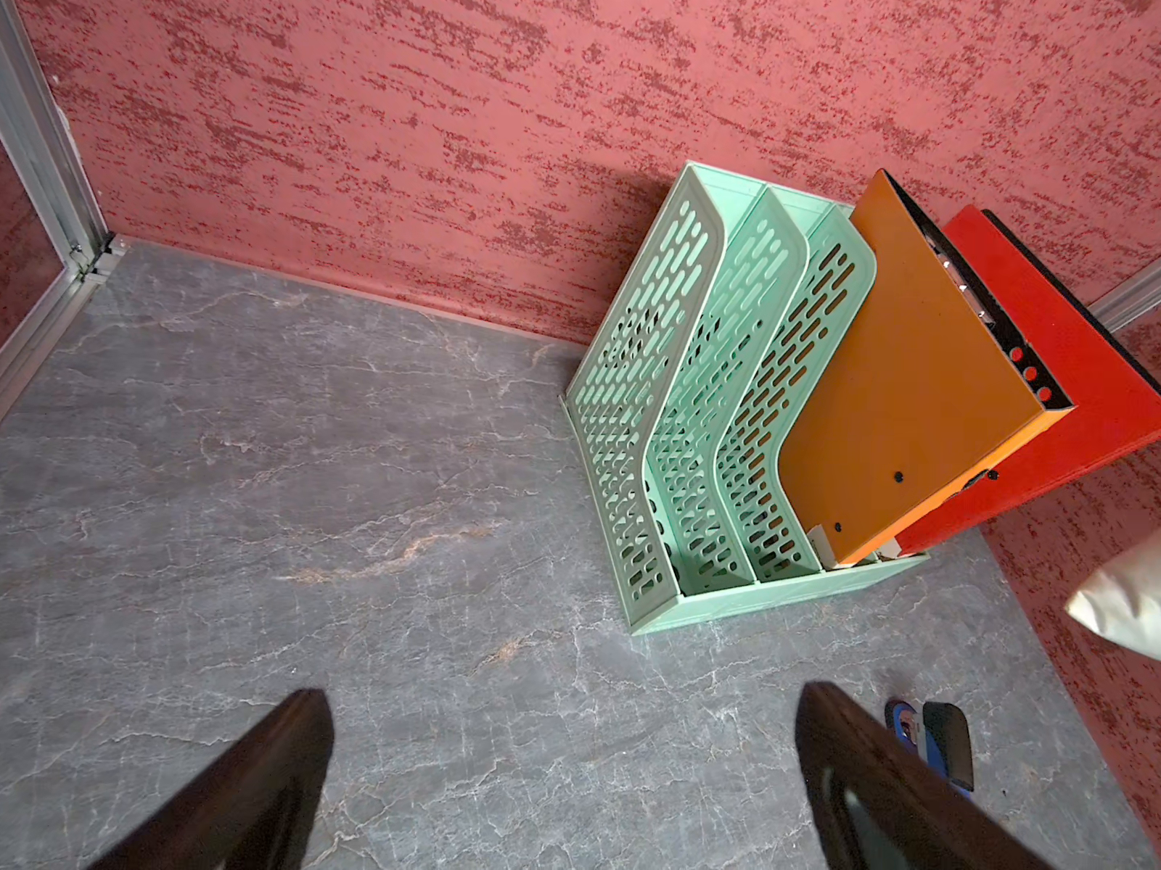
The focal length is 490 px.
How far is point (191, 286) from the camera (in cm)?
48.2
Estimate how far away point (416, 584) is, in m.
0.406
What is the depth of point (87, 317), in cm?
42.9
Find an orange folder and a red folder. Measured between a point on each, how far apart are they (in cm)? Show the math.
Orange folder: pixel (934, 394), depth ≈ 34.5 cm
Red folder: pixel (1127, 415), depth ≈ 33.2 cm
Difference across the image ≈ 12.3 cm
Depth difference = 34.5 − 33.2 = 1.3 cm
Distance = √(difference across the image² + depth difference²) = √(12.3² + 1.3²) = 12.4 cm
